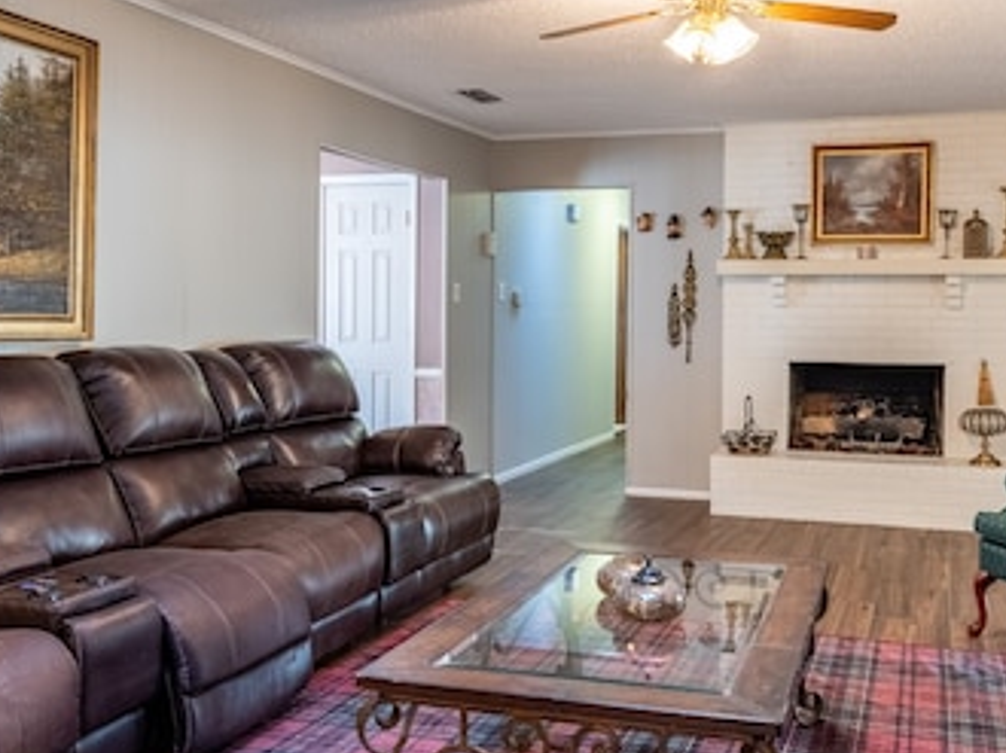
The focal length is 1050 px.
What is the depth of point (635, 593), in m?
2.931
